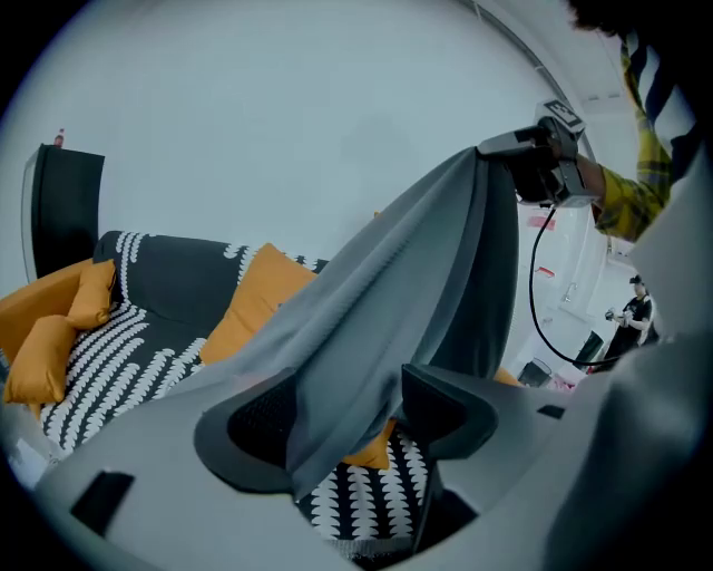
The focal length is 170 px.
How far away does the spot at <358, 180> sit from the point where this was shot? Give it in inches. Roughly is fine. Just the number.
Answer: 20
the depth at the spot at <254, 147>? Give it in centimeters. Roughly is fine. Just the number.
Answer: 41
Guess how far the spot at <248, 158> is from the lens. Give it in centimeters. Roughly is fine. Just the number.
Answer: 42
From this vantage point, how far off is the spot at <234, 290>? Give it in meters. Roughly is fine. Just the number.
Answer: 0.47
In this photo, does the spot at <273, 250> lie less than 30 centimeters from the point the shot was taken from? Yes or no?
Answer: no
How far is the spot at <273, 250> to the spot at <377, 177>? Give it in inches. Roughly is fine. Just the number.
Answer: 16
